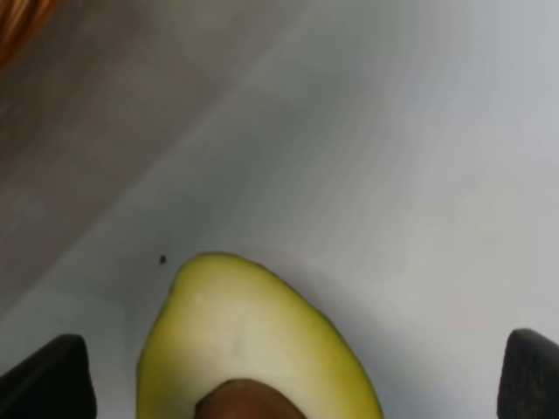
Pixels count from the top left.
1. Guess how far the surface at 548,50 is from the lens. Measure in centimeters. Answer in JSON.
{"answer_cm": 15.0}
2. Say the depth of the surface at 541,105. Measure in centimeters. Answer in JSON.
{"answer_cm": 15.1}
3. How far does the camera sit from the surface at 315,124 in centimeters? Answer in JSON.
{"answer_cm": 14.9}
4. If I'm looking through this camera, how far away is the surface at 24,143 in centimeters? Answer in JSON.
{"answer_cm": 14.7}
